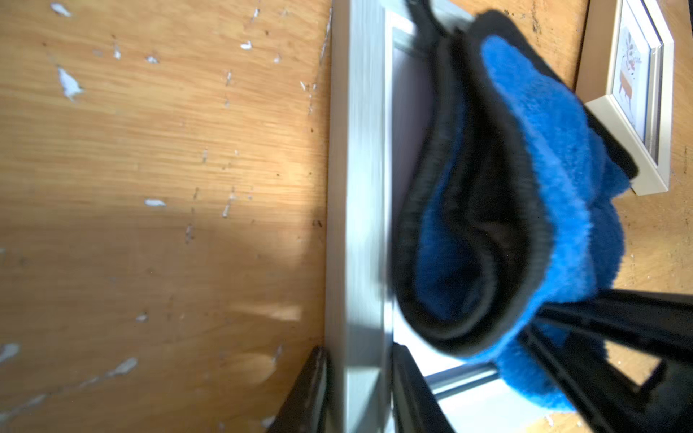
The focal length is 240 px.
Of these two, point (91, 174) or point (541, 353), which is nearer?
point (91, 174)

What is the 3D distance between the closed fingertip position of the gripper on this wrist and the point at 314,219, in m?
0.05

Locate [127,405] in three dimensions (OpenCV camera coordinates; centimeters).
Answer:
(-6.7, 5.3, 7.2)

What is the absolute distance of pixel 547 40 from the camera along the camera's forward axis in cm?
19.5

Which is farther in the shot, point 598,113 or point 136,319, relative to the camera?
point 598,113

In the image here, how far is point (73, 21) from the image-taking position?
73 mm

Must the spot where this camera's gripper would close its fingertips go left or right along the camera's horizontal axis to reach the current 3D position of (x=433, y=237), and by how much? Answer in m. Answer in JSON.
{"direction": "right", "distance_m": 0.032}

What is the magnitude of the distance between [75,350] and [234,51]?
0.337 ft

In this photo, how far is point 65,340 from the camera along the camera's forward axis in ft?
0.22

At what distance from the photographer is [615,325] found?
86mm

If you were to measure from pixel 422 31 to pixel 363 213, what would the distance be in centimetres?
8.3

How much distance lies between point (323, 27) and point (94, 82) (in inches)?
3.34

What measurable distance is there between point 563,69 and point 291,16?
0.23 metres

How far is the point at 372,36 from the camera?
0.303 feet

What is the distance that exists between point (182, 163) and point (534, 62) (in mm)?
159

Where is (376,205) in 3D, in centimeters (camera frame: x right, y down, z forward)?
(0.9, -0.4, 8.8)

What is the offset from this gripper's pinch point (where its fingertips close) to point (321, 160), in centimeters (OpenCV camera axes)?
(-1.3, -7.3, 0.8)

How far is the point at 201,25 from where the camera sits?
88 millimetres

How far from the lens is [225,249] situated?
0.09m

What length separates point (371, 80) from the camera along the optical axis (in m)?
0.09

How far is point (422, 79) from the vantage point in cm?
11.2

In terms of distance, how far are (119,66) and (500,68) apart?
0.447 ft

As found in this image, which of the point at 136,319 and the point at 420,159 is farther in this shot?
the point at 420,159

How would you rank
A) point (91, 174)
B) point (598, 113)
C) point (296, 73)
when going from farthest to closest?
point (598, 113) → point (296, 73) → point (91, 174)

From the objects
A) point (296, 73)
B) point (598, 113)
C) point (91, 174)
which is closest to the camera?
point (91, 174)

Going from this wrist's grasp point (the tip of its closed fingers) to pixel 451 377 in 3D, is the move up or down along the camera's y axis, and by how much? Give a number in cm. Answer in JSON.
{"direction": "down", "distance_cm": 2.0}

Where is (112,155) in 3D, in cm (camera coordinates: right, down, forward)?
(-7.4, -1.8, 7.5)
